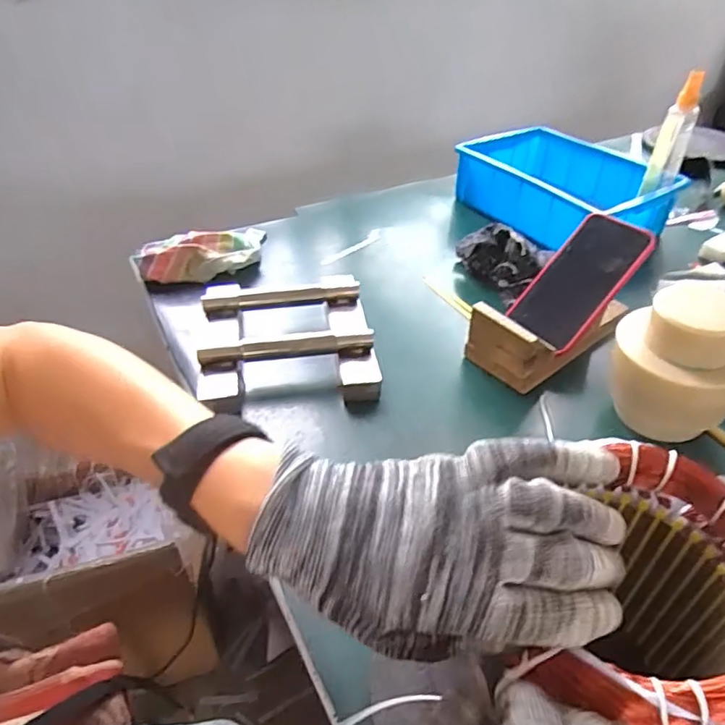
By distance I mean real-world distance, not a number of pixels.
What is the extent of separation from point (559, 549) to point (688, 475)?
0.112 meters

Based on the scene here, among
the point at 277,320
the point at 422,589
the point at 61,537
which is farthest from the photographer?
the point at 61,537

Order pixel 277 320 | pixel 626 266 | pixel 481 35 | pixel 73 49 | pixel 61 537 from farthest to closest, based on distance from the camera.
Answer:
pixel 481 35
pixel 73 49
pixel 61 537
pixel 277 320
pixel 626 266

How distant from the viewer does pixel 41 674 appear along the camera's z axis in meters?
0.564

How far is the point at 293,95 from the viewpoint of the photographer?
137.0cm

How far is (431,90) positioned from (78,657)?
1.395 meters

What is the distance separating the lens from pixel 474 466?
0.773 ft

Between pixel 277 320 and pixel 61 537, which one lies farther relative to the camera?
pixel 61 537

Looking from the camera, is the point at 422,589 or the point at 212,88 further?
the point at 212,88

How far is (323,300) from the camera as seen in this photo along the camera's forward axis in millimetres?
638

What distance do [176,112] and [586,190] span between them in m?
0.985

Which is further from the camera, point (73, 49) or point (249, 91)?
point (249, 91)

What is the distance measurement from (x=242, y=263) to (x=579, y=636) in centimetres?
59.2

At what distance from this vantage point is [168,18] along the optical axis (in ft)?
3.423

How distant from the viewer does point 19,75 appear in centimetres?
128.4

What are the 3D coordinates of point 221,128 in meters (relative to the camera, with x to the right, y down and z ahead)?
(-0.360, -0.596, 1.424)

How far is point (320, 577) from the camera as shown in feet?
0.768

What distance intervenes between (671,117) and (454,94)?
32.83 inches

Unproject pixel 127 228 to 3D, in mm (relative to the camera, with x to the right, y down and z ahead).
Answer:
(-597, -342, 1424)

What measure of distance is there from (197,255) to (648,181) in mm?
618

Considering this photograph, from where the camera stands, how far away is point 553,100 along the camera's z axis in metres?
1.493

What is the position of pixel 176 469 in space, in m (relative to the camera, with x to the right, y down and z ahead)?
(-0.087, 0.050, 0.261)

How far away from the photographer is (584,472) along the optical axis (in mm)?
233
